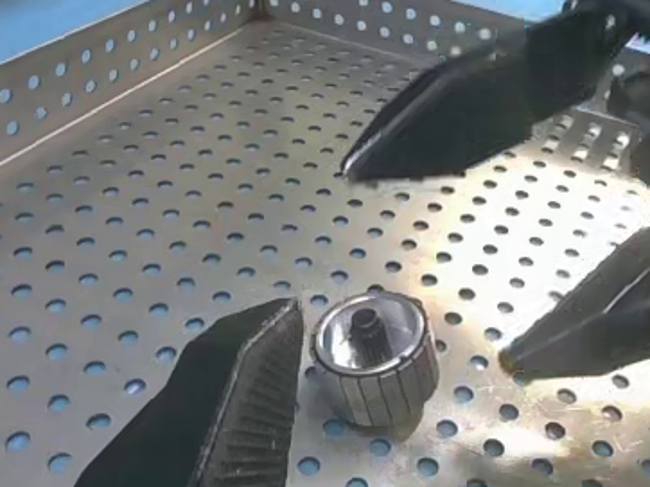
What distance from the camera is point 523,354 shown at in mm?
102

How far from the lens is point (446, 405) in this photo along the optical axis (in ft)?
0.674

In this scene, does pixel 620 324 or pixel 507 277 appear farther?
pixel 507 277

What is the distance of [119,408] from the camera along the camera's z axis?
0.679 ft

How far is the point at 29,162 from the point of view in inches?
11.98

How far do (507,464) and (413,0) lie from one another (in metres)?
0.276

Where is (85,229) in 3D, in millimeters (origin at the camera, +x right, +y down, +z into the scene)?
(-88, -5, 271)

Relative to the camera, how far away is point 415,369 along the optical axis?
0.627 ft

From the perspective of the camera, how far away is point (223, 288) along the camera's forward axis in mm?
247

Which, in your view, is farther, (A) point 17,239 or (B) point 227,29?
(B) point 227,29

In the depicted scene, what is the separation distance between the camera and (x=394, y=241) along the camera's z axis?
268 millimetres

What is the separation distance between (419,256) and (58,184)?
0.147m

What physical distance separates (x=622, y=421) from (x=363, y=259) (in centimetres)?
10.6

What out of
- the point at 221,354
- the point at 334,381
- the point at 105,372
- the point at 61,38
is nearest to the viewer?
the point at 221,354

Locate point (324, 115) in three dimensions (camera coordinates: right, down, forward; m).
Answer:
(0.000, -0.061, 0.341)

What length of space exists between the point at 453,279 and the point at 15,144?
190 mm

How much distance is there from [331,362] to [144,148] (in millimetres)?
163

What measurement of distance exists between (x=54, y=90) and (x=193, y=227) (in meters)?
0.100

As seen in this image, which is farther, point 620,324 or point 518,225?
point 518,225

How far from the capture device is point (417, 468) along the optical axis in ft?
0.627

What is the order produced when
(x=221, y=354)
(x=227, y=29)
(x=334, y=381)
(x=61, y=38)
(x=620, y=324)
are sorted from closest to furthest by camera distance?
(x=221, y=354) < (x=620, y=324) < (x=334, y=381) < (x=61, y=38) < (x=227, y=29)

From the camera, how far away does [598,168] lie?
1.017ft

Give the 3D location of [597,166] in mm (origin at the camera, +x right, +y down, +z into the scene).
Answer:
(124, -35, 310)
